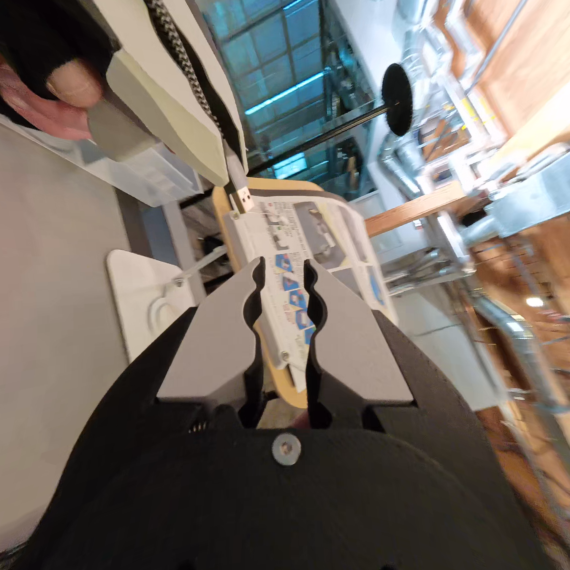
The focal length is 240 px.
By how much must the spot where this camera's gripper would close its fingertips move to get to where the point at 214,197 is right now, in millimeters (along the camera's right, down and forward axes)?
(-97, -106, 176)

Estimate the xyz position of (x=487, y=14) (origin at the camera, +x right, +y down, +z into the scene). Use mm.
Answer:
(1985, -2642, 2340)

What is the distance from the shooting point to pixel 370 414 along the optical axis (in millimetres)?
62

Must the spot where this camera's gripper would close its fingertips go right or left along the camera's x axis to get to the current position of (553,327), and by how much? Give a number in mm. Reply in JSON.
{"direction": "right", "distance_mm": 3345}

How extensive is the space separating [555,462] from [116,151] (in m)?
6.06

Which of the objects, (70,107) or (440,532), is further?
(70,107)

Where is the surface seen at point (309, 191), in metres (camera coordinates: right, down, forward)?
(0.043, -0.168, 0.430)

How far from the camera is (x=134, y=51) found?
0.09 metres

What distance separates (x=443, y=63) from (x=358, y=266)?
121.72 inches

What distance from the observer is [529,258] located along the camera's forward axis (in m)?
2.92

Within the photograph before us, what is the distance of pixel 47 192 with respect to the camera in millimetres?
273

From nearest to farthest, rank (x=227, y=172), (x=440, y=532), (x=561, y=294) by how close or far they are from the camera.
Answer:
(x=440, y=532)
(x=227, y=172)
(x=561, y=294)

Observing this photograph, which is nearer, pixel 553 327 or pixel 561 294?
pixel 561 294

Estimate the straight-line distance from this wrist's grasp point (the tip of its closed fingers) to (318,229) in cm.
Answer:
27.8

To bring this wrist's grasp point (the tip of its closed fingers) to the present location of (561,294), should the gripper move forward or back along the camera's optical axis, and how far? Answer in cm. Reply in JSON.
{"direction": "forward", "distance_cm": 211.7}

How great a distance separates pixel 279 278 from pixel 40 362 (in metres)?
0.25

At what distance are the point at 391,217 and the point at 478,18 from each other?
217.3 centimetres

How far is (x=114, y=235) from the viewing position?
34.4cm

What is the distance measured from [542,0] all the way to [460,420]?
3574 millimetres

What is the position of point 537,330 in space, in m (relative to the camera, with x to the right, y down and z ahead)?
(3.406, 0.615, 3.230)

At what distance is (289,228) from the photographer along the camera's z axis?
0.38m

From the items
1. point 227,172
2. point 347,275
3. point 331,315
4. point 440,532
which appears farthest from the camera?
point 347,275

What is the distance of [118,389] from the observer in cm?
6.5

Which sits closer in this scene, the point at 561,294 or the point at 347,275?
the point at 347,275

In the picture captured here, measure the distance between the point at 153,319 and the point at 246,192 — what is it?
11.31 inches

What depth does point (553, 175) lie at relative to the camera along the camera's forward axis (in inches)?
58.94

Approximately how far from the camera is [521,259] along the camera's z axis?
301.3 centimetres
